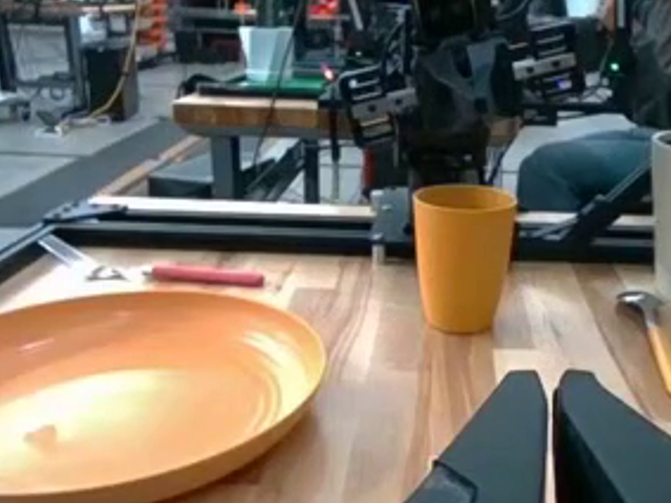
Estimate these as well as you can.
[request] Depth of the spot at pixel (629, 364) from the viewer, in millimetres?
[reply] ~534mm.
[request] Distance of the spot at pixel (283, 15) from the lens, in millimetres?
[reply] ~2205mm.
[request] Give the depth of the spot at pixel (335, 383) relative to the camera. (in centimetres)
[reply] ~52.6cm.
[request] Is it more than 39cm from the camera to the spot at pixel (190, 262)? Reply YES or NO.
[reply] YES.
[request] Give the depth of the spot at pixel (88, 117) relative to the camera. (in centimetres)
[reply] ~583.1cm.
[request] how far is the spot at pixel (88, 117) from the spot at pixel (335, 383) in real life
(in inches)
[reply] ~222.6in.
